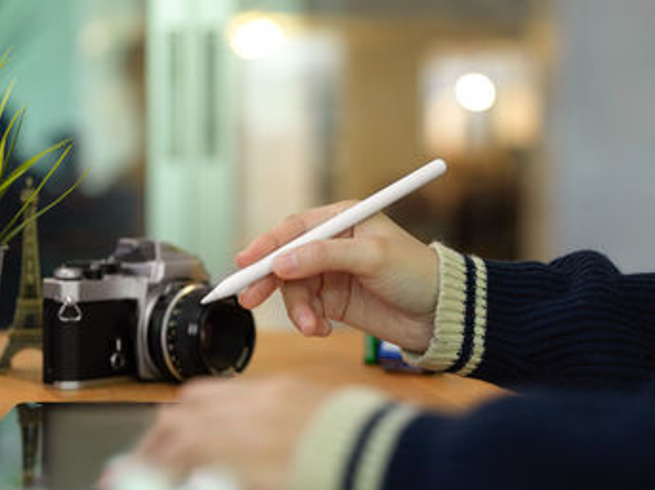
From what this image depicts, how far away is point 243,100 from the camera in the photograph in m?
2.80

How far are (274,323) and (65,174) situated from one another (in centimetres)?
90

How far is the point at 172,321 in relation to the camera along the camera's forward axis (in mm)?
975

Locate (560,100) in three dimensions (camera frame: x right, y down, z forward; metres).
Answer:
(0.67, -0.42, 3.34)

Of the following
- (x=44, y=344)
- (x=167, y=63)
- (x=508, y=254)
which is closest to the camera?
(x=44, y=344)

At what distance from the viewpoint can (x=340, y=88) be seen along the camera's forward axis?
7043 mm

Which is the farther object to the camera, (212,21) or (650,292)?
(212,21)

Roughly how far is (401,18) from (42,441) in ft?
11.1

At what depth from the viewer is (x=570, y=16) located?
3374 millimetres

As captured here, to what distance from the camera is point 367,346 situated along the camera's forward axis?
3.68ft

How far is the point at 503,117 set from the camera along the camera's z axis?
8.13m

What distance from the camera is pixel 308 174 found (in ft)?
16.7

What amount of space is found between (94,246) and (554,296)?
816 mm

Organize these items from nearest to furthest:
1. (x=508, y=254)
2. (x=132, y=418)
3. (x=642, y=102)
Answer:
(x=132, y=418) < (x=642, y=102) < (x=508, y=254)

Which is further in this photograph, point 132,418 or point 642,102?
point 642,102

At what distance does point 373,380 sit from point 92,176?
5.43ft

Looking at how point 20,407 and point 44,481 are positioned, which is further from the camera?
point 20,407

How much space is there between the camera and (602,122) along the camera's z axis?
3325 mm

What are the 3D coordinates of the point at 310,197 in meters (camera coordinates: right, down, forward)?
(-0.07, -0.20, 4.99)

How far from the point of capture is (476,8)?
3.99 metres

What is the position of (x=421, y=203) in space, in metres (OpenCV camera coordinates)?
(0.53, -0.24, 6.58)

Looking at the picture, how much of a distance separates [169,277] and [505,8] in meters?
3.23

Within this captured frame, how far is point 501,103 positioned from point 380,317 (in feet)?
24.4
